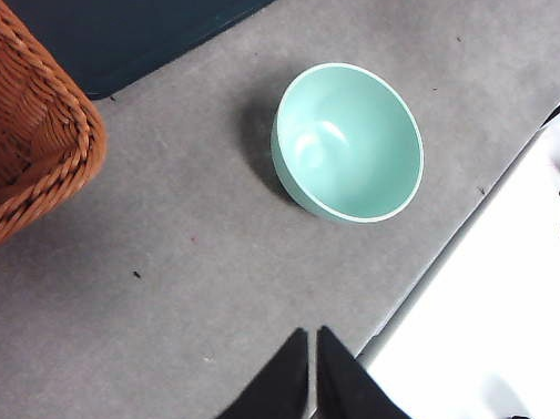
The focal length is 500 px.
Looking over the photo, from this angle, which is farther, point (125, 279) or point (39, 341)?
point (125, 279)

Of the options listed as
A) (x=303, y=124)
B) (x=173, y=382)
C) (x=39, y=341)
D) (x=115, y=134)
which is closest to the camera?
(x=39, y=341)

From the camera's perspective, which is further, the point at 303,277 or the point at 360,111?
the point at 360,111

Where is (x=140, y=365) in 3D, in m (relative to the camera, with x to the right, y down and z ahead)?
(-0.087, 0.098, 0.320)

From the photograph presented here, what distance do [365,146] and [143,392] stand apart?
245 millimetres

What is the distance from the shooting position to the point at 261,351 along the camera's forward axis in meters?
0.349

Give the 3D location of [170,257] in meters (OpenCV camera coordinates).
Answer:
(-0.074, 0.033, 0.344)

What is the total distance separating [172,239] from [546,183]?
37.5 centimetres

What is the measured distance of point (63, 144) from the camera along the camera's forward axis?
29.0cm

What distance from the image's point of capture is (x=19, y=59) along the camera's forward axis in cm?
28.5

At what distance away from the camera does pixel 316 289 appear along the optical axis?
37.7cm

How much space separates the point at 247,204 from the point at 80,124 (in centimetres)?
13.2

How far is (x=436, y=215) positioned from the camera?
439mm

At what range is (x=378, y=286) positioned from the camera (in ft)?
1.305

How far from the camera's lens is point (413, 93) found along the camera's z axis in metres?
0.466

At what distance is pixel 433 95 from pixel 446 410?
0.282m

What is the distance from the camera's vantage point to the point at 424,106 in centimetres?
46.7

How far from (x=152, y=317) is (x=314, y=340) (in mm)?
116

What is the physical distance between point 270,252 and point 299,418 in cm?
27.4

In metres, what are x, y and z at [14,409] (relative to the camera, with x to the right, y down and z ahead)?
(-0.148, 0.112, 0.291)

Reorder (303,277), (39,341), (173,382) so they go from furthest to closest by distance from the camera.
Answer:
(303,277)
(173,382)
(39,341)

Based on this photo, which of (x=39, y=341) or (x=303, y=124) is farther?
(x=303, y=124)

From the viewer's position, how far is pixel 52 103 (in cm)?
28.8
